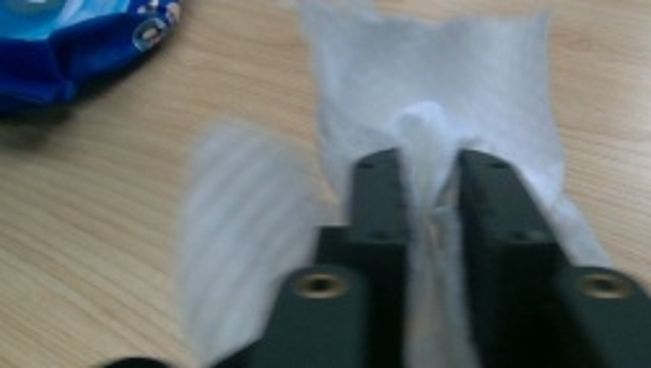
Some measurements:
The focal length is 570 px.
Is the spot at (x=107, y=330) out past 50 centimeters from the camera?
nope
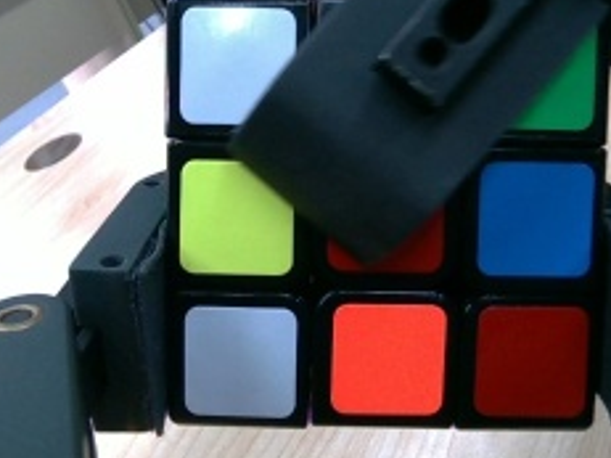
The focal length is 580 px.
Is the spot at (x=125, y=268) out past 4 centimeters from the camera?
yep
